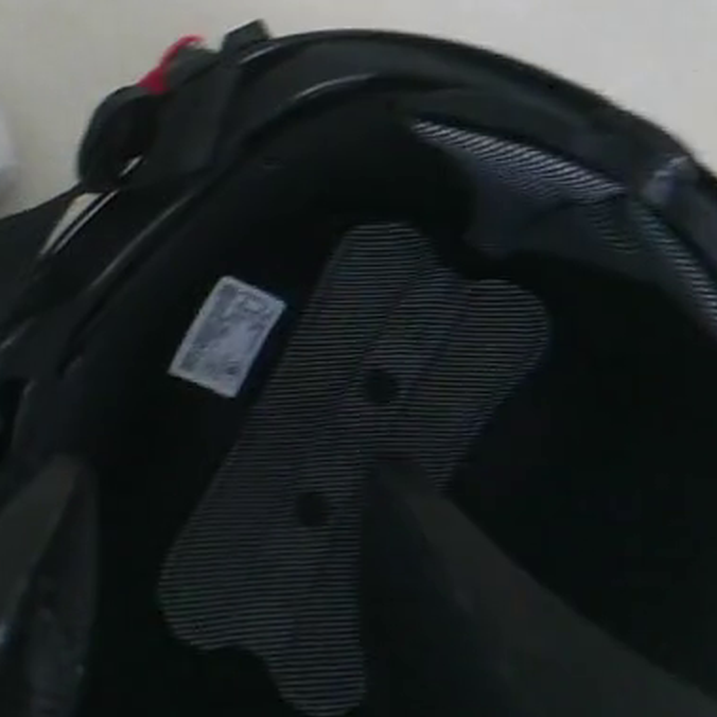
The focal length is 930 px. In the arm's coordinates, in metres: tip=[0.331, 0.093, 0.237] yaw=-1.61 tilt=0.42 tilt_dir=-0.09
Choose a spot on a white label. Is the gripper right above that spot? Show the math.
White label: pixel (229, 335)
Spot straight below the gripper: (206, 404)
Error right in the image ~ 0.007 m
Error up in the image ~ 0.024 m
Image right, in the arm's axes = (cos(yaw), sin(yaw)) = (cos(-1.61), sin(-1.61)) = (-0.039, -0.999)
Image up, in the arm's axes = (-sin(yaw), cos(yaw)) = (0.999, -0.039)
Move = error right * image right + error up * image up = 0.007 * (-0.039, -0.999) + 0.024 * (0.999, -0.039) = (0.024, -0.008) m
New position = tip + move = (0.331, 0.093) + (0.024, -0.008) = (0.355, 0.085) m
Length of the move = sqrt(0.024**2 + (-0.008)**2) = 0.025 m
Lined up (within 0.02 m)? 0.025 >= 0.02, so no
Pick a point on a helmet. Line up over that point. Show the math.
Helmet: pixel (542, 352)
Spot straight below the gripper: (206, 404)
Error right in the image ~ 0.107 m
Error up in the image ~ 0.020 m
Image right, in the arm's axes = (cos(yaw), sin(yaw)) = (cos(-1.61), sin(-1.61)) = (-0.039, -0.999)
Image up, in the arm's axes = (-sin(yaw), cos(yaw)) = (0.999, -0.039)
Move = error right * image right + error up * image up = 0.107 * (-0.039, -0.999) + 0.020 * (0.999, -0.039) = (0.016, -0.108) m
New position = tip + move = (0.331, 0.093) + (0.016, -0.108) = (0.347, -0.015) m
Length of the move = sqrt(0.016**2 + (-0.108)**2) = 0.109 m
Lined up before moving (within 0.02 m)? 0.109 >= 0.02, so no
